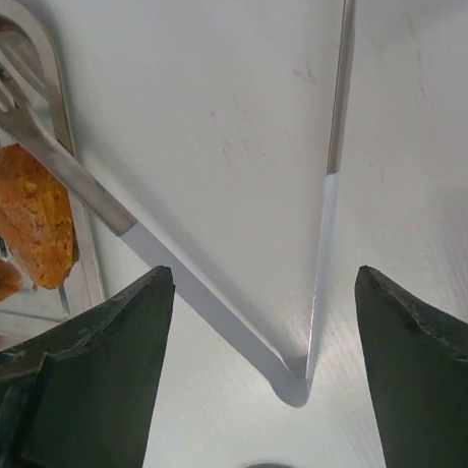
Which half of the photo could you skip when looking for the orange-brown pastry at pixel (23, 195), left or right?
Right
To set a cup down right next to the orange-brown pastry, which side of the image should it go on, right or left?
Left
